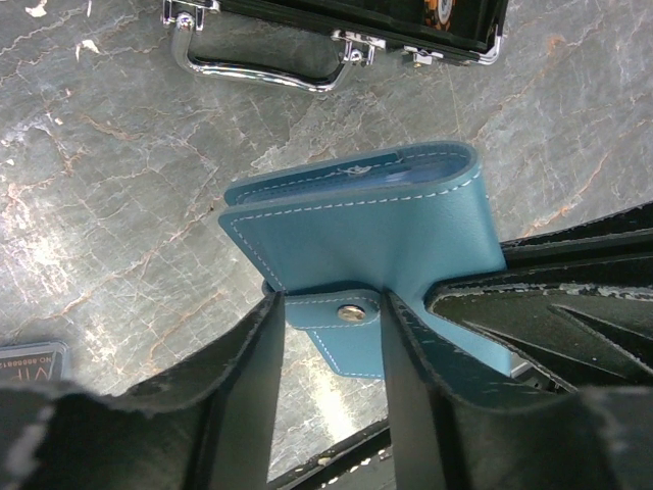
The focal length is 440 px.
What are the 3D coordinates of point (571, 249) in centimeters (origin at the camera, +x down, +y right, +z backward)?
(0.1, 7.0, -12.3)

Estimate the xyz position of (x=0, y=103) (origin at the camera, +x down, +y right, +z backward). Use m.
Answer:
(-0.070, -0.161, -0.221)

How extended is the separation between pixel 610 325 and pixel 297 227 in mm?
95

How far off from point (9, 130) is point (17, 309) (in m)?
0.098

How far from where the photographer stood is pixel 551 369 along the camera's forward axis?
13.8cm

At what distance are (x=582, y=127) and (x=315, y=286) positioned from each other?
1.169ft

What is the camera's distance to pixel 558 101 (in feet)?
1.209

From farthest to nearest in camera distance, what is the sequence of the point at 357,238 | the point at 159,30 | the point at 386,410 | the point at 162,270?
the point at 386,410 → the point at 162,270 → the point at 159,30 → the point at 357,238

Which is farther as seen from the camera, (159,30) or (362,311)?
(159,30)

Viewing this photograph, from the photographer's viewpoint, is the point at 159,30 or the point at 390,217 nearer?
the point at 390,217

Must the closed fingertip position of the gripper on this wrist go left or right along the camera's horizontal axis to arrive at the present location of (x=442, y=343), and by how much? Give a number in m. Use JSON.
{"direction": "right", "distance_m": 0.024}

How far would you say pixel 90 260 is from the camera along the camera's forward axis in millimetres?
258

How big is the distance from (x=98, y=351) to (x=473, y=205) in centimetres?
25.3

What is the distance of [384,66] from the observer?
11.67 inches

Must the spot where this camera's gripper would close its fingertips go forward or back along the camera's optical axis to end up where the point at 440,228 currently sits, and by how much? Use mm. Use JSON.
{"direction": "back", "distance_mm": 33}

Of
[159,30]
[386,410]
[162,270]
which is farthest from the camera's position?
[386,410]

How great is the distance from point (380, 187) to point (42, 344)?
0.238 m

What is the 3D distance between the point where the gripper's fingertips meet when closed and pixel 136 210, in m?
0.162

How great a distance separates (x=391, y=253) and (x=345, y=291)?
0.025 meters

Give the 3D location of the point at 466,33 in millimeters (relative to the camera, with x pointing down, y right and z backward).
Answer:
(-138, 91, -284)

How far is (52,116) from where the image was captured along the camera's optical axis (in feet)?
0.757

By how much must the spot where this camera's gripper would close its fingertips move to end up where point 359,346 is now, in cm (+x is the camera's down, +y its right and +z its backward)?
(2.0, 1.1, -2.1)

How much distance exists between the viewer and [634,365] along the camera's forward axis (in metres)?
0.131

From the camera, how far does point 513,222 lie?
38.7 cm

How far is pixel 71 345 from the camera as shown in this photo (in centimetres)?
26.7

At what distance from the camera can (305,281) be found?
14.6 cm
